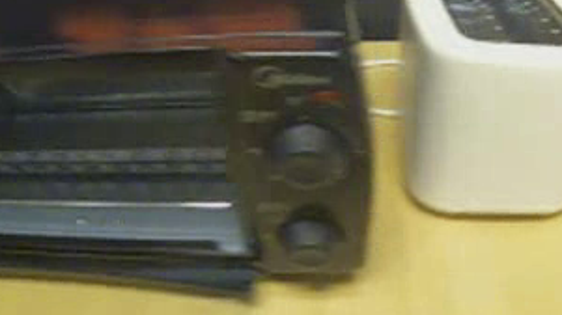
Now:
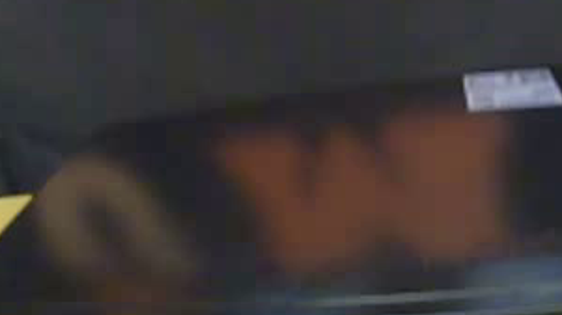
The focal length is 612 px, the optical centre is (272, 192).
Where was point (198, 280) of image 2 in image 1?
out of view
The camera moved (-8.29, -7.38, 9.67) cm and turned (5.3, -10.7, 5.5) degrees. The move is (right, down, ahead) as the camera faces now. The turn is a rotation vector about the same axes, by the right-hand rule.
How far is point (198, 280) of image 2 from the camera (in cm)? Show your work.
Same point in image 1: out of view, so can't triangulate
Depth ≈ 24.5 cm
